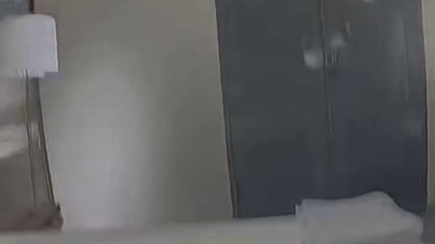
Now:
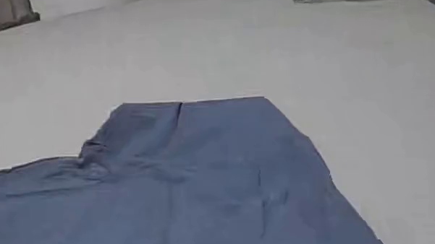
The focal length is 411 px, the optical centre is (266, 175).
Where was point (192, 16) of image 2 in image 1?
out of view
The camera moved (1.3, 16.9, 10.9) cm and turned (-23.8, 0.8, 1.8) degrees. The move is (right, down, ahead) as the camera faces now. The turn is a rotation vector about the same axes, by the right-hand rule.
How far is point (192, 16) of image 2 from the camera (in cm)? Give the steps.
Match in image 1: out of view, so can't triangulate
Depth ≈ 86.6 cm
